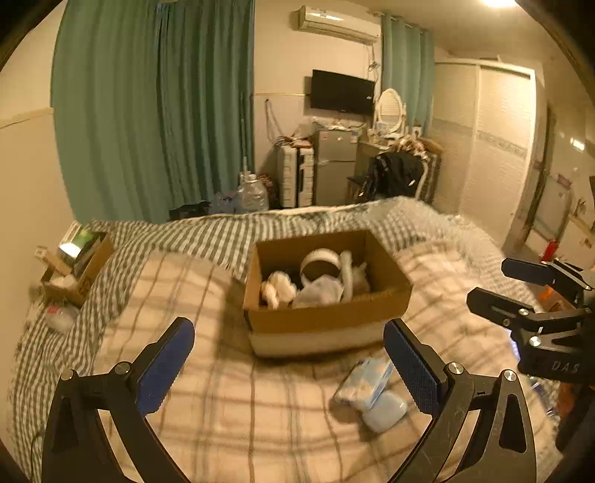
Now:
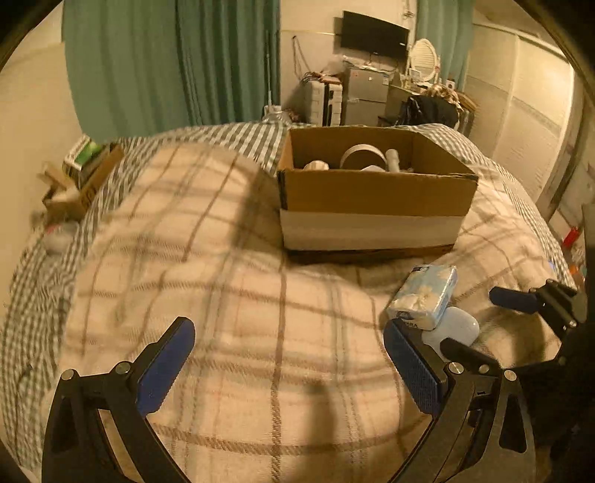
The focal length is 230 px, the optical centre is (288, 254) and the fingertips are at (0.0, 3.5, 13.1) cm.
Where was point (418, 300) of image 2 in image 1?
[356, 391]
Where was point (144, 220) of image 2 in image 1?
[144, 334]
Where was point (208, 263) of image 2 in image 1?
[199, 376]
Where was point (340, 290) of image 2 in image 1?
[296, 388]
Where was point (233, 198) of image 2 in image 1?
[212, 314]
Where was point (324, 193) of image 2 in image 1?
[281, 323]
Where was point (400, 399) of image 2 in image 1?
[340, 459]
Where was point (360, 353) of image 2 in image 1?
[311, 430]
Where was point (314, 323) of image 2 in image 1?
[276, 414]
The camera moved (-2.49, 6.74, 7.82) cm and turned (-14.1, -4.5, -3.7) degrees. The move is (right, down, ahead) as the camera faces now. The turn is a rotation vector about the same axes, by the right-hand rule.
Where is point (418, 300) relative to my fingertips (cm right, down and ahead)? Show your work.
In image 1: (356, 391)
Lens distortion: too large to triangulate
Depth ≈ 17.8 cm
Right of the camera ≈ 11.5 cm
Down from the camera ≈ 4.1 cm
From the fingertips = (right, down, depth) - fingertips = (11.5, 4.1, 17.8) - (0.0, 3.5, 13.1) = (11.5, 0.6, 4.7) cm
Between the fingers? no
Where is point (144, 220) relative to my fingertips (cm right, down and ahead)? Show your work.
In image 1: (144, 334)
Lens distortion: too large to triangulate
Depth ≈ 20.9 cm
Right of the camera ≈ -15.4 cm
Down from the camera ≈ -3.7 cm
From the fingertips = (right, down, depth) - fingertips = (-15.4, -3.7, 20.9) - (0.0, 3.5, 13.1) = (-15.4, -7.2, 7.8) cm
Between the fingers? no
